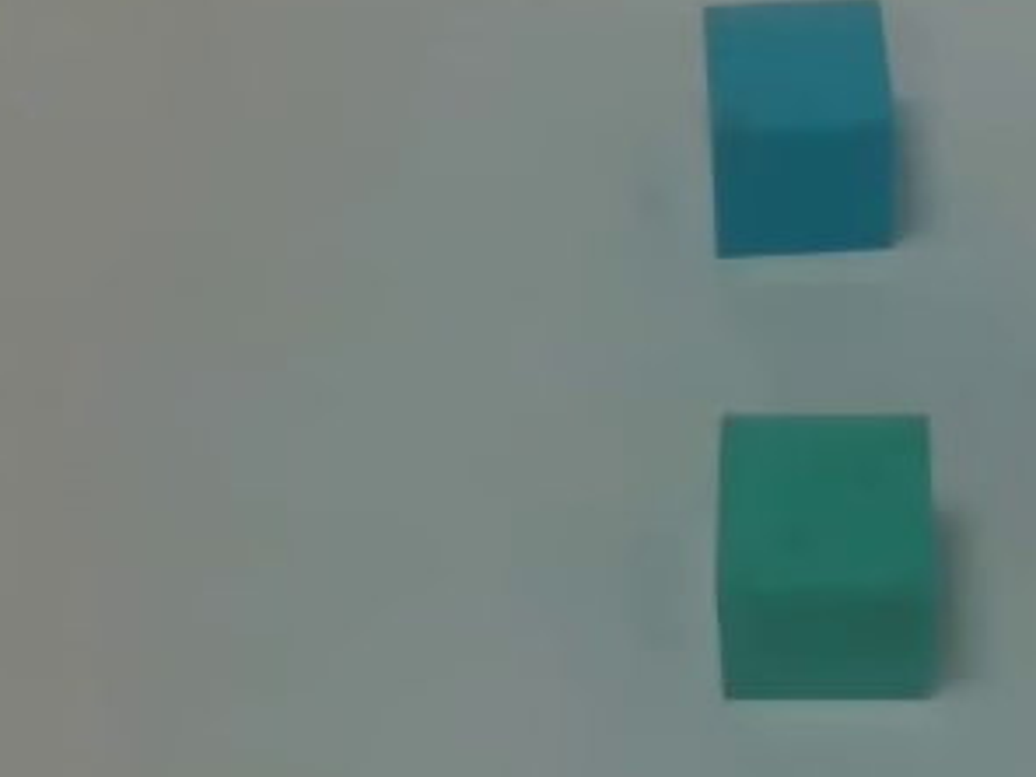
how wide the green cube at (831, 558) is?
4.0 cm.
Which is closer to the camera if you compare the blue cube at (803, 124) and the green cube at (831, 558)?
The green cube.
